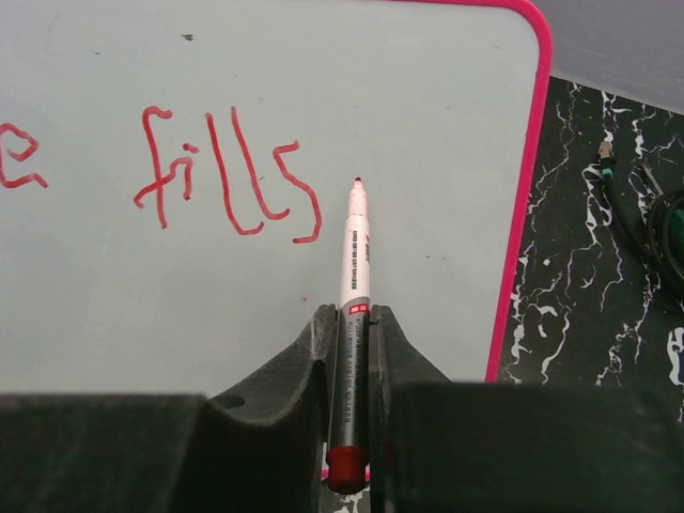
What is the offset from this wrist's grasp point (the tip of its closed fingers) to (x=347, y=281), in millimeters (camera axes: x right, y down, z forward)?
(-2, -11, 2)

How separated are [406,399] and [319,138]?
0.20m

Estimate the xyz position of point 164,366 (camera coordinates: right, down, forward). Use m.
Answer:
(-0.103, 0.064, 0.278)

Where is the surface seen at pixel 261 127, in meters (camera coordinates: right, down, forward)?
(-0.037, -0.061, 0.222)

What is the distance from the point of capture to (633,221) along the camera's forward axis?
0.42 metres

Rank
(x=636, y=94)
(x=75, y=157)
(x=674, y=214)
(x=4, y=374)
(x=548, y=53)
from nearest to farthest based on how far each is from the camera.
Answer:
(x=548, y=53) → (x=75, y=157) → (x=4, y=374) → (x=674, y=214) → (x=636, y=94)

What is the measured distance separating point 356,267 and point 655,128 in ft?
1.62

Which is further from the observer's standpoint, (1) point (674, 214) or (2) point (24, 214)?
(1) point (674, 214)

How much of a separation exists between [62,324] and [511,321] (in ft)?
1.03

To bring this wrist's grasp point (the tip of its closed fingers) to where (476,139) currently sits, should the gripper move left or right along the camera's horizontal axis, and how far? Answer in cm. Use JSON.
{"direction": "right", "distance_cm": 5.9}

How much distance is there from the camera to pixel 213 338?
10.56 inches

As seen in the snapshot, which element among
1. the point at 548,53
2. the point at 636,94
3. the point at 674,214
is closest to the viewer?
the point at 548,53

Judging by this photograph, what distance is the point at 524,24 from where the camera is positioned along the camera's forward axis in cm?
19.6

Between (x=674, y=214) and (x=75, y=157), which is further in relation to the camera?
(x=674, y=214)

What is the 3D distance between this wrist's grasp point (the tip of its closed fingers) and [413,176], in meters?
0.10

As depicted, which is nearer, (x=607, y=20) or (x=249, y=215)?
(x=249, y=215)

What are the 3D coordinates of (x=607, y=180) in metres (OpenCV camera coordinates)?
(0.263, -0.076, 0.437)

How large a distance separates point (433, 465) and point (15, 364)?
0.33 meters

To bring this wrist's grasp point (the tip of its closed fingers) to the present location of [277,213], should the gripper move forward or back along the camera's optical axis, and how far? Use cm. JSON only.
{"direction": "forward", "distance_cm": 8.7}

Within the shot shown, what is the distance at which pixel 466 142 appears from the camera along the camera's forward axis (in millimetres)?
215

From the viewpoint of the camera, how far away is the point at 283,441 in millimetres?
46

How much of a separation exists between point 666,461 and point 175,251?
0.25 metres

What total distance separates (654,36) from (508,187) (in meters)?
0.39

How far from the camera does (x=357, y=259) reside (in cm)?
15.8

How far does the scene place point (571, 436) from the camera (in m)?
0.03

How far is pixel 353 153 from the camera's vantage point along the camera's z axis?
0.729ft

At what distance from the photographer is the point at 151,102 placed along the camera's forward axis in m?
0.22
